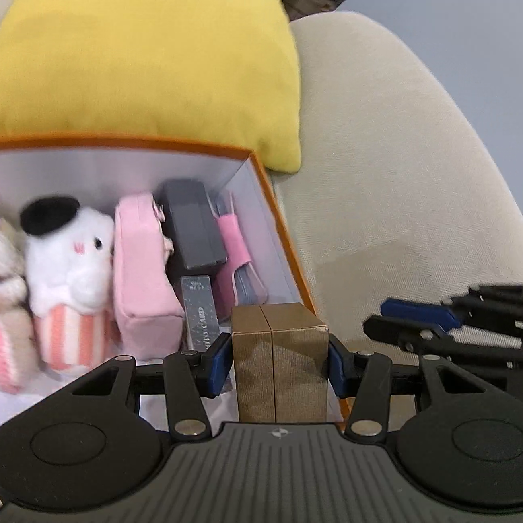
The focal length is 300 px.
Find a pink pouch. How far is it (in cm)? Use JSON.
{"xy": [149, 313], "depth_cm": 14.6}
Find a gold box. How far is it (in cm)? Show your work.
Position in the image: (281, 344)
Endpoints: (234, 364), (326, 362)
Size in the image = √((326 − 234)² + (364 − 362)²) = 92 px
Physical size ≈ 3.8 cm
Distance = focal length × physical size / size in the image = 300 × 3.8 / 92 = 12.4 cm
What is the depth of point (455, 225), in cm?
29.0
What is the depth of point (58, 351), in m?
0.132
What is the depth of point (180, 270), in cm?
18.4
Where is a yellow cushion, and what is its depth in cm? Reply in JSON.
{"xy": [193, 69], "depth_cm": 23.2}
